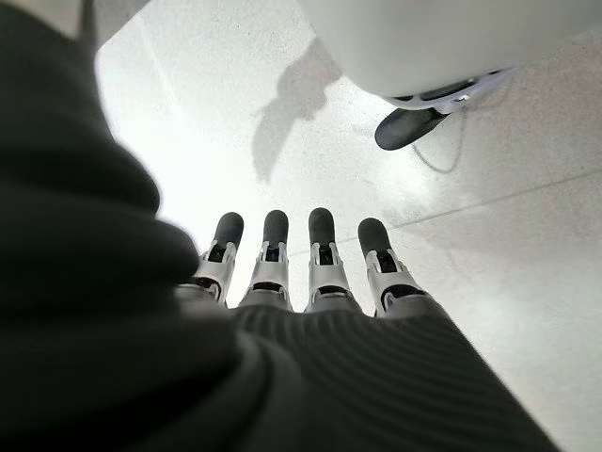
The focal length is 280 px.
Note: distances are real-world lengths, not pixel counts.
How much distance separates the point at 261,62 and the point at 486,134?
17.96 inches

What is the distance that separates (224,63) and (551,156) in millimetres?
659

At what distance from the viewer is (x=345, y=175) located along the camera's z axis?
0.60 metres

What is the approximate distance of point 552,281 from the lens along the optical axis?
1.666ft

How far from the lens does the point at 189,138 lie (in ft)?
2.44

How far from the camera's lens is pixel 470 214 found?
1.737 ft

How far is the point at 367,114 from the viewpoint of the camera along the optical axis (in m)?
0.55

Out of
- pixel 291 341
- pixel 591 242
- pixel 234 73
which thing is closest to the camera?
pixel 291 341

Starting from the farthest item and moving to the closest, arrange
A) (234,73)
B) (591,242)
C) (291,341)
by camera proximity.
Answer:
1. (234,73)
2. (591,242)
3. (291,341)

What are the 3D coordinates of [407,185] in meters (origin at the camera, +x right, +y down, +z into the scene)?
(0.259, -0.084, 0.556)

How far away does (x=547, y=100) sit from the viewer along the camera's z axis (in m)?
0.44

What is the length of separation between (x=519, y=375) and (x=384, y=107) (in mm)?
608

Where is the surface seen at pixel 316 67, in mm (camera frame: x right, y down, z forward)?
(79, -321, 560)

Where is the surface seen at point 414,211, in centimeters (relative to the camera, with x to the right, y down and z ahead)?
(27.6, -3.4, 56.4)

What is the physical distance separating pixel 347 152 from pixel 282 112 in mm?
168

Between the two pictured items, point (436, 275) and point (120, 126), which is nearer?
point (436, 275)

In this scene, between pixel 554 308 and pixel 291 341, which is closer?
pixel 291 341

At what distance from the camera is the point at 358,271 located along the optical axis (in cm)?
63.6

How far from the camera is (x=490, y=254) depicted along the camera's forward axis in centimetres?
53.5

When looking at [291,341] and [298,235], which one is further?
[298,235]

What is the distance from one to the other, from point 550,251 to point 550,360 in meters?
0.23

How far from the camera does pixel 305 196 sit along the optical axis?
645 millimetres

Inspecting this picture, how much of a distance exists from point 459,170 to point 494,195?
0.07m
